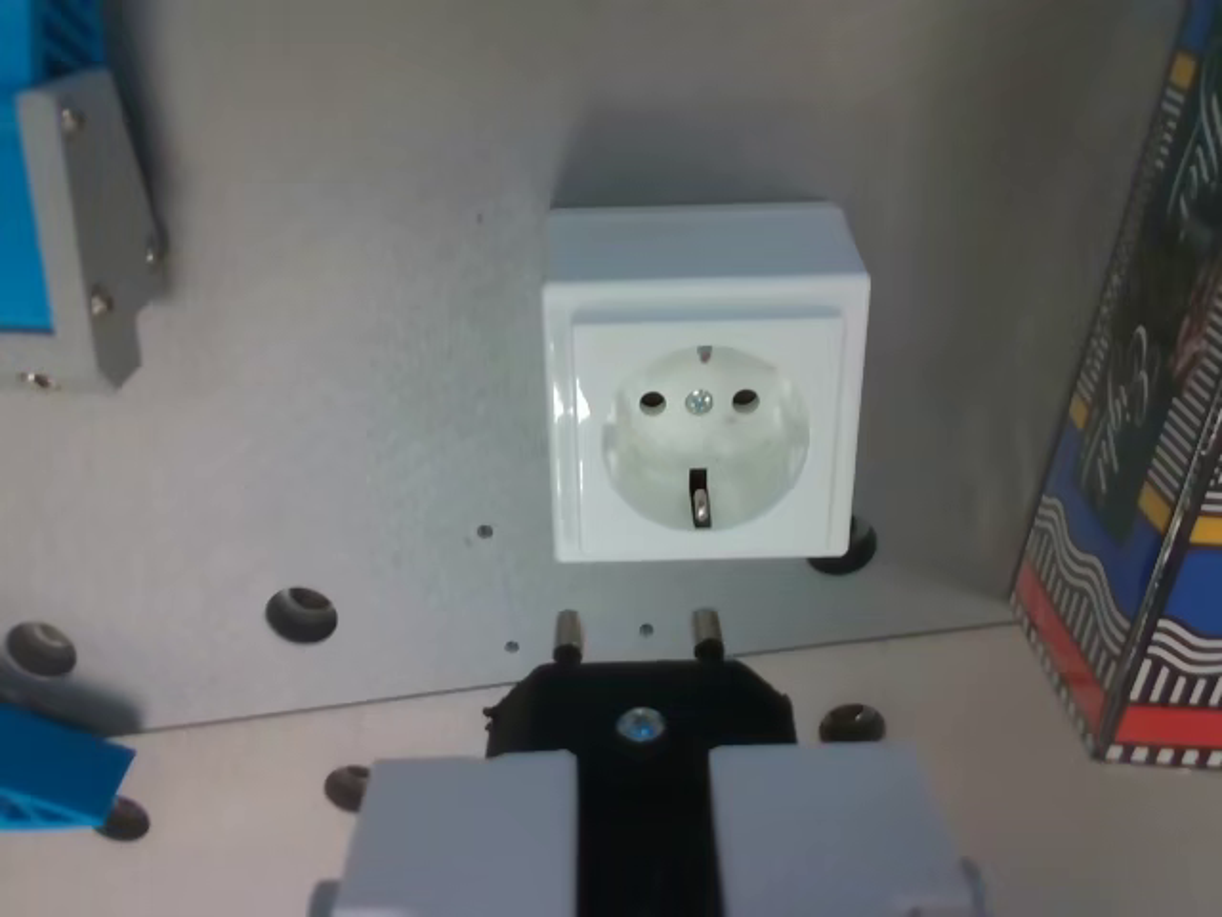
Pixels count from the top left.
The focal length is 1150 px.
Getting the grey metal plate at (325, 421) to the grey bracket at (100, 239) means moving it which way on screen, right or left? Left
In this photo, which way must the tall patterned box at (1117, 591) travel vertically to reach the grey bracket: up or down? Up
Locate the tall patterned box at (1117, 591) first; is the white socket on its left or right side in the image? Left
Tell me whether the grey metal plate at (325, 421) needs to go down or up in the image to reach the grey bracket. Up
